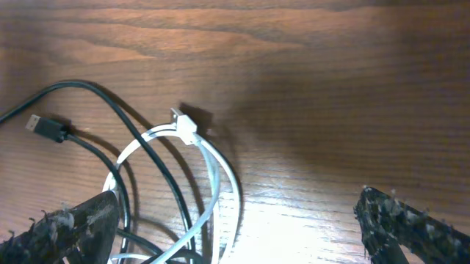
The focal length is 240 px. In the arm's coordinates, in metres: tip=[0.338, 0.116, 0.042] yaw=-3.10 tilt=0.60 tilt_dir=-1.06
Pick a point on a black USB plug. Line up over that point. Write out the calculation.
Black USB plug: at (45, 127)
Where the gripper would land: (258, 196)
Offset right in the picture ≈ -0.172 m
Offset up in the picture ≈ 0.047 m
Picture right, in the arm's axes = (cos(yaw), sin(yaw)) = (cos(-3.10), sin(-3.10)) = (-0.999, -0.042)
Picture up, in the arm's axes = (-sin(yaw), cos(yaw)) = (0.042, -0.999)
Move = offset right × picture right + offset up × picture up = -0.172 × (-0.999, -0.042) + 0.047 × (0.042, -0.999) = (0.174, -0.040) m
Goal = tip + move = (0.338, 0.116) + (0.174, -0.040) = (0.512, 0.076) m
Length of the move = √(0.174² + (-0.040)²) = 0.179 m
Lined up before moving (within 0.02 m)? 0.179 ≥ 0.02, so no
